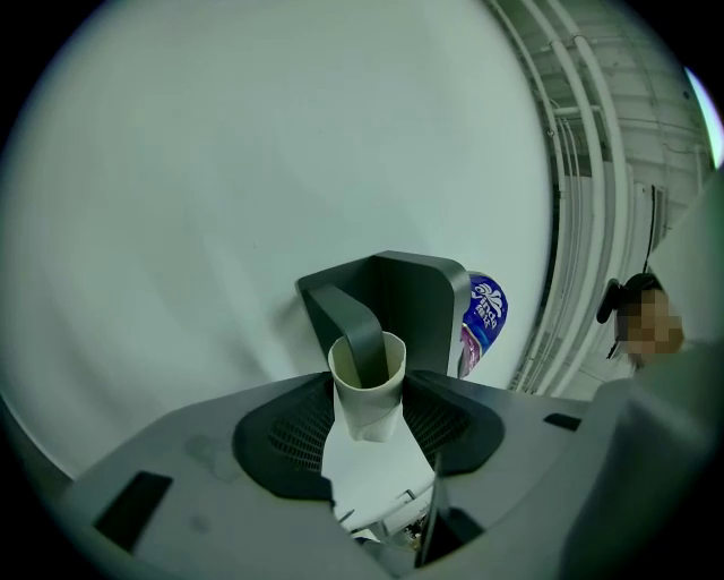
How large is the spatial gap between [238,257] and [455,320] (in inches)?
6.39

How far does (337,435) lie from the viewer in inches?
9.06

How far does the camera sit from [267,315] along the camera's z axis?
0.444 ft

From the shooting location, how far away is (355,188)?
142mm

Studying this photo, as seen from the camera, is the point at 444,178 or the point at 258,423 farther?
the point at 444,178

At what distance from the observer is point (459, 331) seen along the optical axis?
10.9cm

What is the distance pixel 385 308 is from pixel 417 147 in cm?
18.9

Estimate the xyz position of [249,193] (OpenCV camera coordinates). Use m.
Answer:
(-0.086, -0.072, 0.103)

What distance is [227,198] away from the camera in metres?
0.10

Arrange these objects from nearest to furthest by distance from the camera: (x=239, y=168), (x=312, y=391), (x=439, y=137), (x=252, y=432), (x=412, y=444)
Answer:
1. (x=252, y=432)
2. (x=312, y=391)
3. (x=239, y=168)
4. (x=439, y=137)
5. (x=412, y=444)

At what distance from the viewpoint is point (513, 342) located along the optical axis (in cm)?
65.9

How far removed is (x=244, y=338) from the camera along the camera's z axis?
0.13 m

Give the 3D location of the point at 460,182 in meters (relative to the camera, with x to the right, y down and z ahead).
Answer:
(0.139, -0.154, 0.206)

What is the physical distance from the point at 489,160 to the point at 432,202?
7.89 inches

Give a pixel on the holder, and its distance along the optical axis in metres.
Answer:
[408, 293], 0.138 metres

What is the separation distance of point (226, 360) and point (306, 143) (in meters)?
0.20

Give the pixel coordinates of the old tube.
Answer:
[369,385]

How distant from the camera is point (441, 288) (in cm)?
10.4

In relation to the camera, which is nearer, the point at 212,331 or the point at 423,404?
the point at 423,404
